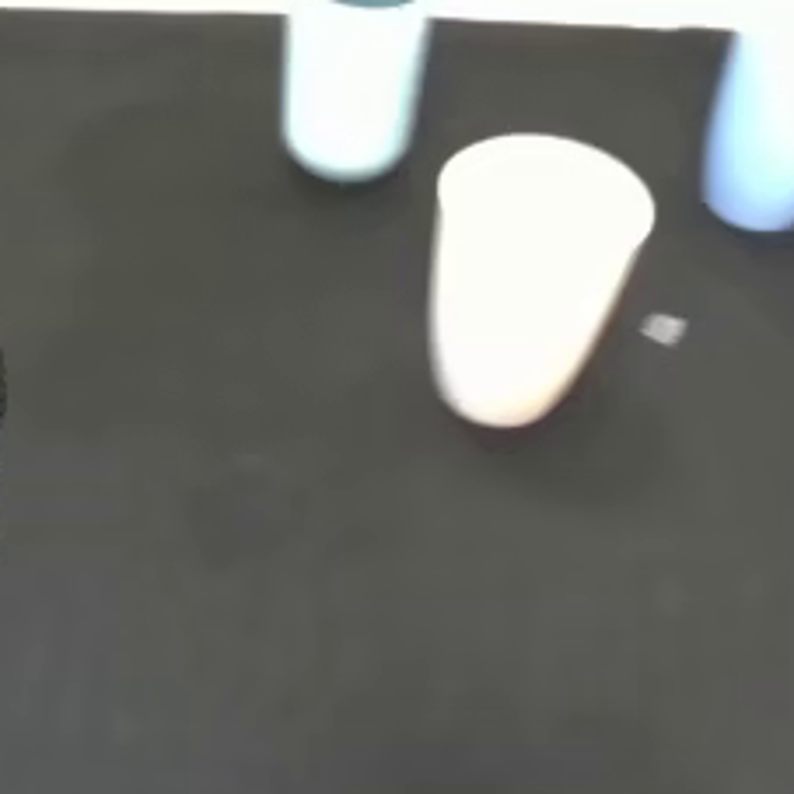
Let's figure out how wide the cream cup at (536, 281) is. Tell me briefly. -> Maybe 74mm.
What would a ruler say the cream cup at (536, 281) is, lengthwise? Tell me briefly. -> Somewhere around 116mm.
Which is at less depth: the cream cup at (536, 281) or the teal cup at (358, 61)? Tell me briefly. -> The cream cup is closer.
